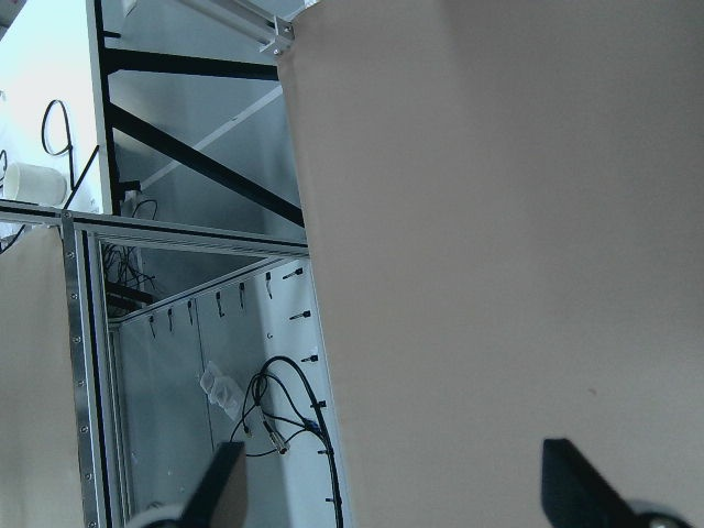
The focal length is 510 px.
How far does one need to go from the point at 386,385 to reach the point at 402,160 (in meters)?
0.225

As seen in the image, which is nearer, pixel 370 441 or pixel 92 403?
pixel 370 441

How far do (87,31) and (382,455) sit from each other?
997 mm

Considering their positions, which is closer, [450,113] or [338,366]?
[450,113]

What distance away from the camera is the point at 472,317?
45.8cm

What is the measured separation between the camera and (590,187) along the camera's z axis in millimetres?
399

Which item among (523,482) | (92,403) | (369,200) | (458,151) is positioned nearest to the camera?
(523,482)

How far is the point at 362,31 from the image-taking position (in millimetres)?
555

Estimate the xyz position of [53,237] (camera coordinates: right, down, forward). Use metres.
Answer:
(-0.419, -0.042, 0.715)

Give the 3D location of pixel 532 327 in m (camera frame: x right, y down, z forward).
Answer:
(0.149, 0.050, 0.424)

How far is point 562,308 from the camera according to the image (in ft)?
1.342

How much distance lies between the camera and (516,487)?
0.424 m

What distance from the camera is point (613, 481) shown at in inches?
14.67

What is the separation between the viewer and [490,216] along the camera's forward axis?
1.480 feet

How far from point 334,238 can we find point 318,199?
0.168ft

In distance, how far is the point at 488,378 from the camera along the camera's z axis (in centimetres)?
44.5

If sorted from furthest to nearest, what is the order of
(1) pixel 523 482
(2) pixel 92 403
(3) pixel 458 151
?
(2) pixel 92 403, (3) pixel 458 151, (1) pixel 523 482

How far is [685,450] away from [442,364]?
195mm

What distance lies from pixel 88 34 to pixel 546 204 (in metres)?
0.991

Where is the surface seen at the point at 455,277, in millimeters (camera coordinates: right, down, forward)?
(95, 10, 469)

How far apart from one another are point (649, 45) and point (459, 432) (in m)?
0.348

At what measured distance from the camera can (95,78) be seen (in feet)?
3.240

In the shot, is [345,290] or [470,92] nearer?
[470,92]
